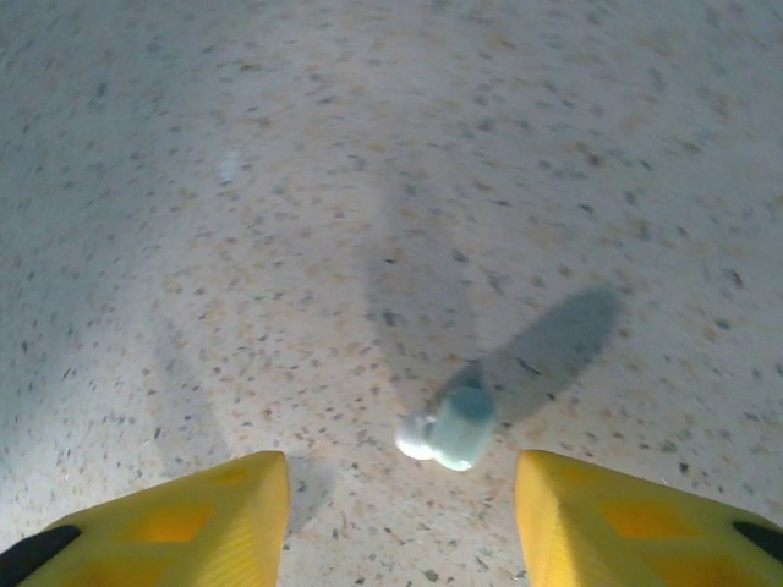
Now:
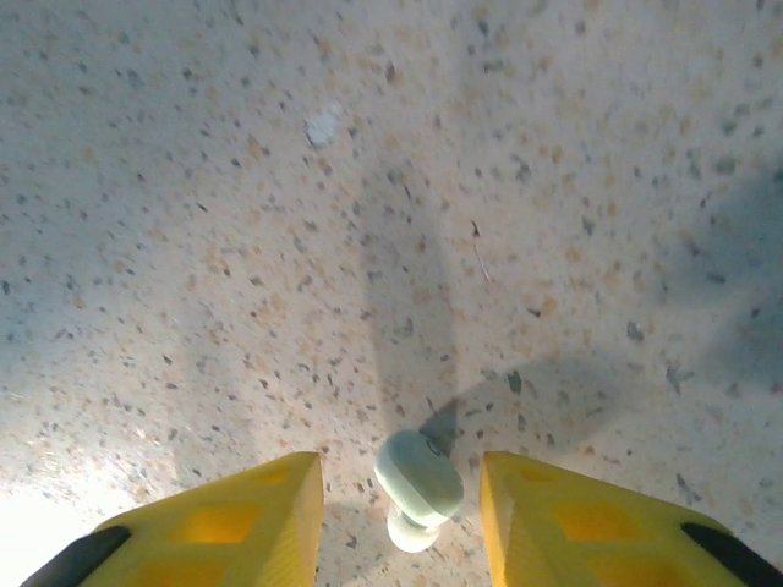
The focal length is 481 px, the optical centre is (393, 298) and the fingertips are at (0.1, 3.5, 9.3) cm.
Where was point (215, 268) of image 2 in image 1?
[171, 289]
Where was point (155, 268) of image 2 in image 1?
[130, 301]
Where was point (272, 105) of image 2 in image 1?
[192, 163]
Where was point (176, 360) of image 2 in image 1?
[152, 369]
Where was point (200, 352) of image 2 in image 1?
[168, 358]
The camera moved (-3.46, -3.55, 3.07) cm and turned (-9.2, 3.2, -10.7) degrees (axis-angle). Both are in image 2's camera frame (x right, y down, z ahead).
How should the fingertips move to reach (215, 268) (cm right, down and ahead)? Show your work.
In image 1: (171, 289)
Lens distortion: small
With the camera's turn undone = (171, 289) rotated by (9.2, -3.2, 10.7) degrees = (145, 164)
Shift in y = 164 - 268 = -104 px
Pixels from centre = 164 - 298 = -134 px
Depth = (focal length * move down - pixels from centre * move ahead) / shift = (481 * (-3.55) - (-134) * 3.07) / (-104) = (-1707.55 - (-411.38)) / (-104) = -1296.17 / (-104) = 12.5 cm
Right of the camera = (x - centre x) * depth / focal length = (215 - 393) * 12.5 / 481 = -4.6 cm
Down from the camera = (y - centre y) * depth / focal length = (268 - 298) * 12.5 / 481 = -0.8 cm
Offset = (right, down, depth) - fingertips = (-4.6, -0.8, 12.5) - (0.1, 3.5, 9.3) = (-4.7, -4.3, 3.2) cm
Would the fingertips close on that exact spot? no
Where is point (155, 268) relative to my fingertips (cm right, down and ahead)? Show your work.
In image 1: (130, 301)
Lens distortion: small
With the camera's turn undone = (130, 301) rotated by (9.2, -3.2, 10.7) degrees = (100, 168)
Shift in y = 168 - 268 = -100 px
Pixels from centre = 168 - 298 = -130 px
Depth = (focal length * move down - pixels from centre * move ahead) / shift = (481 * (-3.55) - (-130) * 3.07) / (-100) = (-1707.55 - (-399.1)) / (-100) = -1308.45 / (-100) = 13.1 cm
Right of the camera = (x - centre x) * depth / focal length = (155 - 393) * 13.1 / 481 = -6.5 cm
Down from the camera = (y - centre y) * depth / focal length = (268 - 298) * 13.1 / 481 = -0.8 cm
Offset = (right, down, depth) - fingertips = (-6.5, -0.8, 13.1) - (0.1, 3.5, 9.3) = (-6.6, -4.3, 3.8) cm
Would the fingertips close on that exact spot? no
